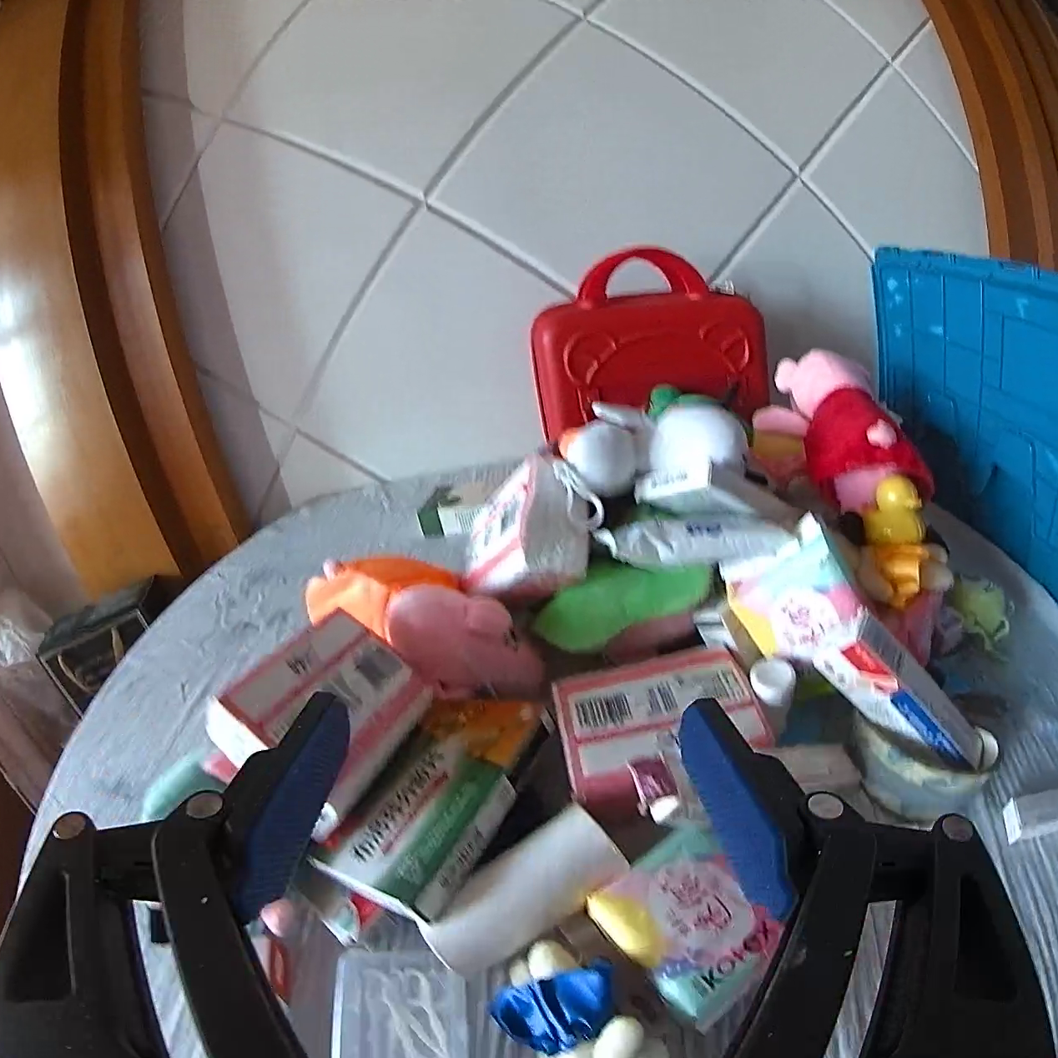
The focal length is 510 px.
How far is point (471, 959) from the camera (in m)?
0.184
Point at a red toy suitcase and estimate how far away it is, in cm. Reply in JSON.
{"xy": [597, 348], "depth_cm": 54.9}
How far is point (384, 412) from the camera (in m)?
0.782
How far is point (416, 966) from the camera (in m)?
0.204
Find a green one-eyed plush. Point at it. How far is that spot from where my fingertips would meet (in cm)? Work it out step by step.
Where the fingertips would meet: pixel (509, 699), depth ≈ 13.1 cm
Green one-eyed plush: pixel (616, 597), depth ≈ 33.5 cm
Forward = object depth - fingertip depth = 33.5 - 13.1 = 20.4 cm
Right of the fingertips ≈ 7.0 cm
Down from the fingertips ≈ -1.4 cm
Distance = √(forward² + right² + down²) = √(20.4² + 7.0² + (-1.4)²) = 21.6 cm
